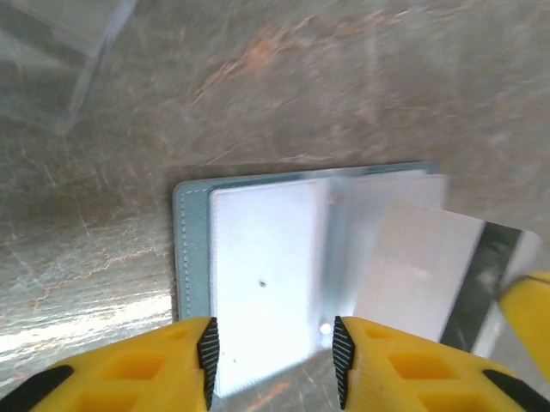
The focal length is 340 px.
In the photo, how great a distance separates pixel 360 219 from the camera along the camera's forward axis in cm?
17.3

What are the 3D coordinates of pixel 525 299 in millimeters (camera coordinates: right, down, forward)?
(91, 33, 119)

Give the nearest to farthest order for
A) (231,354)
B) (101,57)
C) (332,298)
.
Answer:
1. (101,57)
2. (231,354)
3. (332,298)

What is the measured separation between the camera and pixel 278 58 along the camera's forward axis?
0.137 meters

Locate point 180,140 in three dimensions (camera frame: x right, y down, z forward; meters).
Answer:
(-0.033, -0.024, 0.124)

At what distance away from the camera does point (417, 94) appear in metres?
0.187

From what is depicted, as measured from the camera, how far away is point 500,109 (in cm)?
23.8

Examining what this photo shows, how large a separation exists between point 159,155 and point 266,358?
106mm

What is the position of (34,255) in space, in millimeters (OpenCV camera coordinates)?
(-76, 16, 108)

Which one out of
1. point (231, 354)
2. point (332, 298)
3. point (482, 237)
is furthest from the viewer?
point (332, 298)

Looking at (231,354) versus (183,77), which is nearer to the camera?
(183,77)

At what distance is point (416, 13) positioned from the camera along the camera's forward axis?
0.565 ft

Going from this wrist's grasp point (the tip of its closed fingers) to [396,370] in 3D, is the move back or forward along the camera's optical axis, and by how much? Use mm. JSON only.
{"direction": "back", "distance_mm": 24}

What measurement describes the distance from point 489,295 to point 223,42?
0.449 ft

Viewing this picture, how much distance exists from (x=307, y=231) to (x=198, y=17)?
9.6 cm

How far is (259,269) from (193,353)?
0.076m

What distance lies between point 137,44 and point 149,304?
0.095 meters

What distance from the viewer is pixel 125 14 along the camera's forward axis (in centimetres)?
10.6

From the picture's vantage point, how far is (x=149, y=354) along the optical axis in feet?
0.230

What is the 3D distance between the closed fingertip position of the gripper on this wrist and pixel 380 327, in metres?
0.029

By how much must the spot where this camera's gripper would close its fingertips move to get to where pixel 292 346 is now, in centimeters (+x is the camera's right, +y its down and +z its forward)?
(1.0, 3.5, 7.4)

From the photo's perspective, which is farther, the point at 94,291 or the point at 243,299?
the point at 243,299

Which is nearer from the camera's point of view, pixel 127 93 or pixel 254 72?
pixel 127 93

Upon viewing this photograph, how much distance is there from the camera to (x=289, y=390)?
0.623 feet

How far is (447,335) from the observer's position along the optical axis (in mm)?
134

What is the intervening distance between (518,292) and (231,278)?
10.8 cm

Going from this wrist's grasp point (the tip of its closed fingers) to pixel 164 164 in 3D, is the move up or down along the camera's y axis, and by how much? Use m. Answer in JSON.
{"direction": "up", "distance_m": 0.050}
